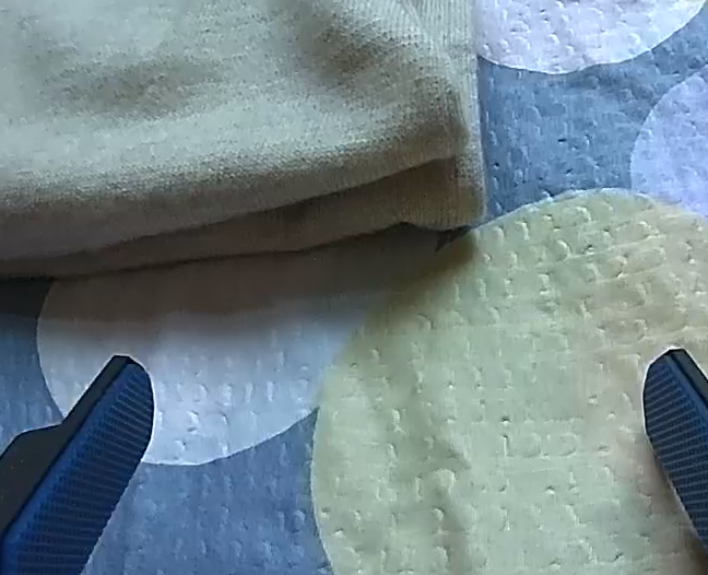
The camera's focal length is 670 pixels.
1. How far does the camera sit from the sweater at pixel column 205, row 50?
0.178 meters
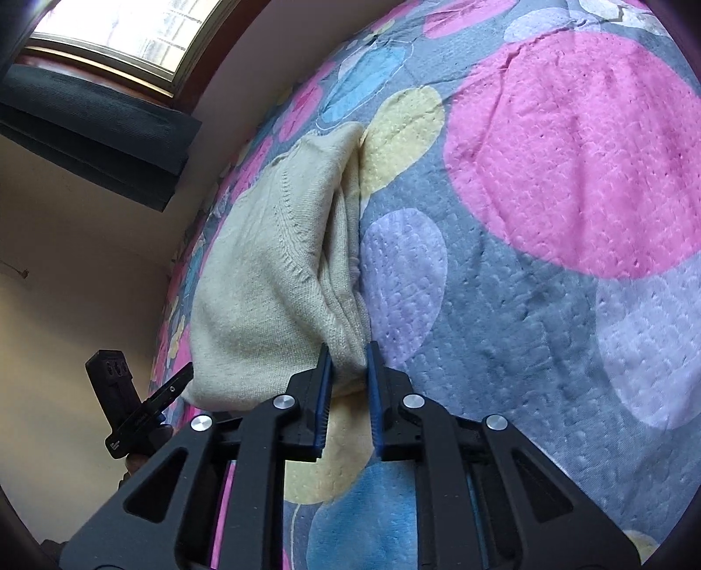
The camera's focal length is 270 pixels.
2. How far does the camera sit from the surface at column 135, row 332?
1.043 meters
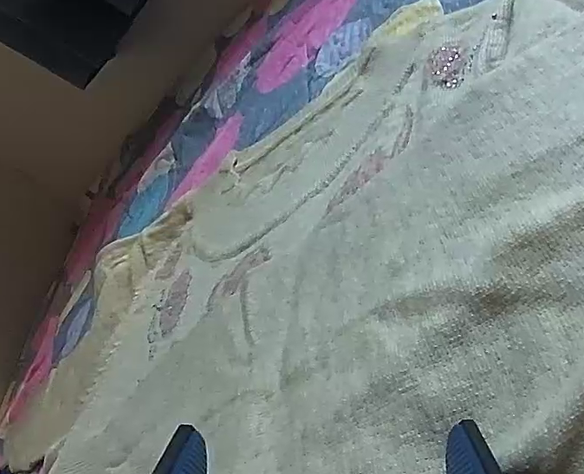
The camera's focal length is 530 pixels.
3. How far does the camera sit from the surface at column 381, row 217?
0.189 meters
